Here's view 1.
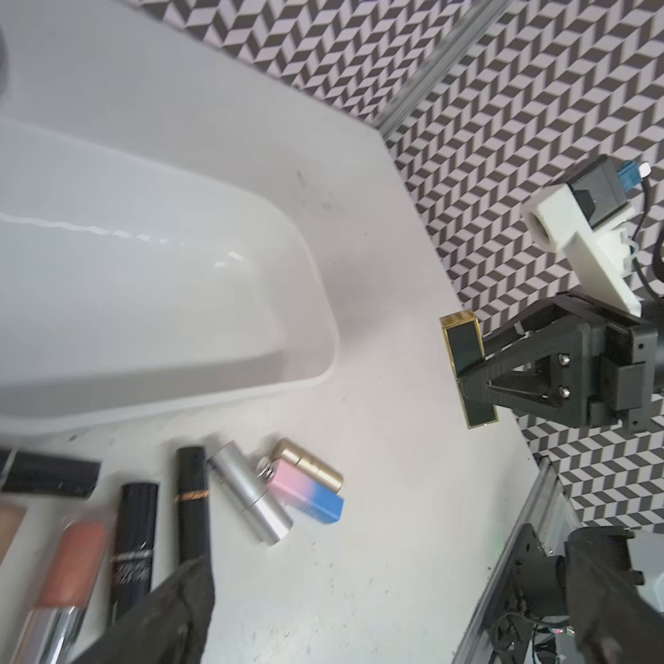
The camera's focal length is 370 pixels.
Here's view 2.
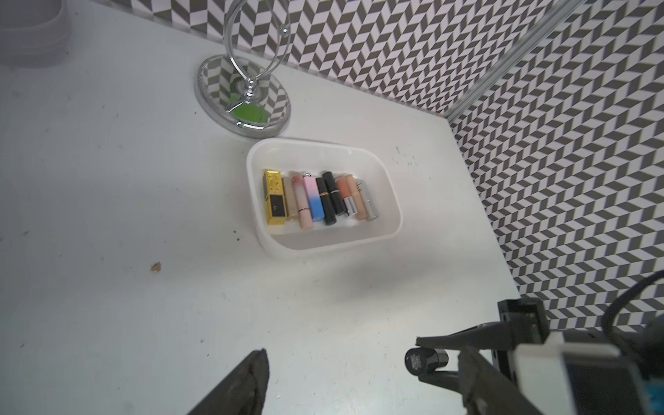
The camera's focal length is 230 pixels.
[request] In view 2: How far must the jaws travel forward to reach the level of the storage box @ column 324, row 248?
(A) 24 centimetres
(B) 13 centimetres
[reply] (A)
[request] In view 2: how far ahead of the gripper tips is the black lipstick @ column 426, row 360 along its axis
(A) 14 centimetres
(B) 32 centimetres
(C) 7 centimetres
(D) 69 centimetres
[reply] (C)
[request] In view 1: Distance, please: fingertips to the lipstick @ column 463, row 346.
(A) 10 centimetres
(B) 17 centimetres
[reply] (B)
